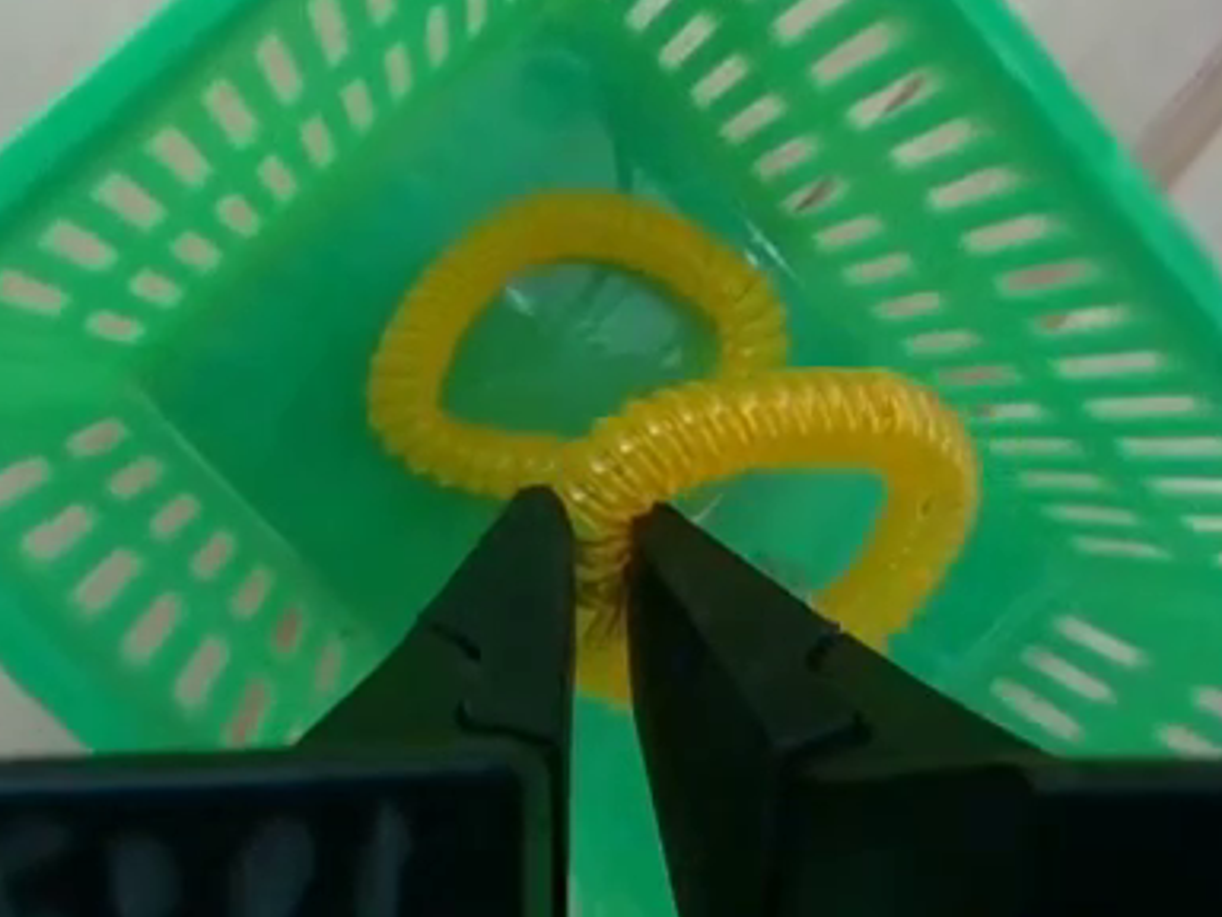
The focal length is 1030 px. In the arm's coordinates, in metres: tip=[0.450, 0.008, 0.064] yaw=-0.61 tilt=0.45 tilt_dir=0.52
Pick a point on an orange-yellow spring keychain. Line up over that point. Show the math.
Orange-yellow spring keychain: pixel (755, 418)
Where the gripper would land: (521, 508)
Offset right in the picture ≈ 0.016 m
Offset up in the picture ≈ 0.014 m
Picture right, in the arm's axes = (cos(yaw), sin(yaw)) = (cos(-0.61), sin(-0.61)) = (0.820, -0.573)
Picture up, in the arm's axes = (-sin(yaw), cos(yaw)) = (0.573, 0.820)
Move = offset right · picture right + offset up · picture up = 0.016 · (0.820, -0.573) + 0.014 · (0.573, 0.820) = (0.021, 0.002) m
New position = tip + move = (0.450, 0.008) + (0.021, 0.002) = (0.471, 0.010) m
Length of the move = √(0.021² + 0.002²) = 0.021 m
Lined up already (within 0.02 m)? 0.021 ≥ 0.02, so no
